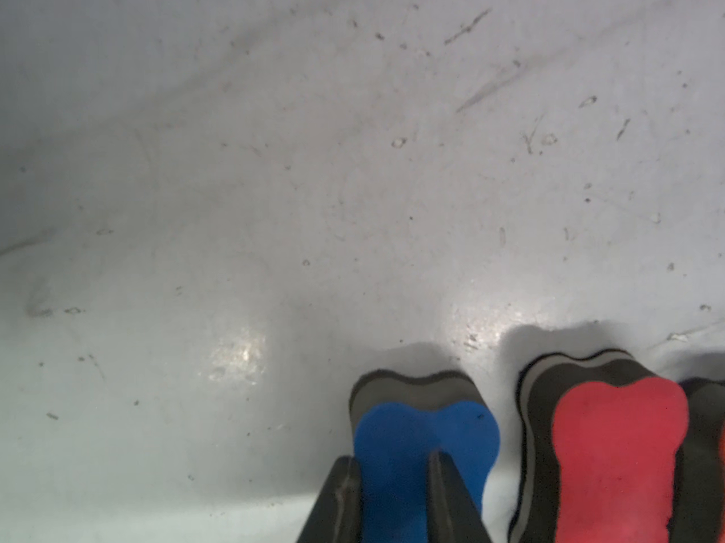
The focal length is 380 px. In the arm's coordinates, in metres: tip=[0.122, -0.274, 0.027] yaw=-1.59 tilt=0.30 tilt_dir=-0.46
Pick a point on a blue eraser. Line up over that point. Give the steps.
Blue eraser: pixel (414, 429)
Spot straight below the gripper: (383, 469)
Error right in the image ~ 0.007 m
Error up in the image ~ 0.015 m
Image right, in the arm's axes = (cos(yaw), sin(yaw)) = (cos(-1.59), sin(-1.59)) = (-0.019, -1.000)
Image up, in the arm's axes = (-sin(yaw), cos(yaw)) = (1.000, -0.019)
Move = error right * image right + error up * image up = 0.007 * (-0.019, -1.000) + 0.015 * (1.000, -0.019) = (0.015, -0.007) m
Goal = tip + move = (0.122, -0.274) + (0.015, -0.007) = (0.137, -0.281) m
Distance to move = sqrt(0.015**2 + (-0.007)**2) = 0.017 m
Lined up before the move (within 0.02 m)? 0.017 < 0.02, so yes
